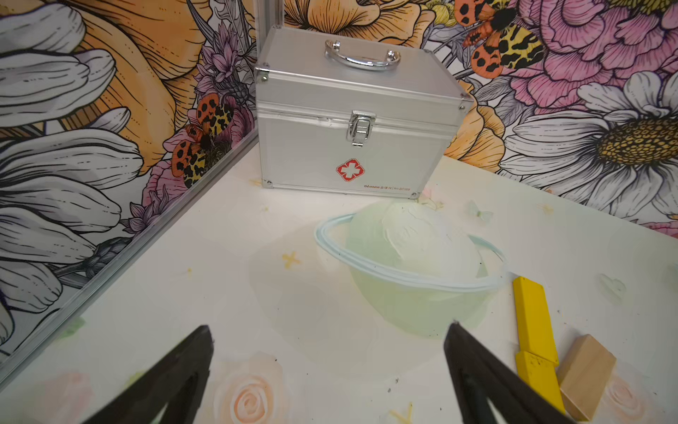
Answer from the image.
farther from viewpoint the spot at pixel x=147, y=153 vs the spot at pixel x=220, y=181 - The spot at pixel x=220, y=181
depth reading for the spot at pixel x=150, y=73 - 27.5 centimeters
the spot at pixel x=243, y=343 depth estimate - 22.6 centimeters
depth of the spot at pixel x=399, y=38 - 40.0 centimeters
the spot at pixel x=434, y=143 z distance from camera - 31.5 centimeters
estimated depth of the spot at pixel x=251, y=26 - 41.6 centimeters
Distance (the spot at pixel x=434, y=143, the spot at pixel x=220, y=181) - 31.1 centimeters
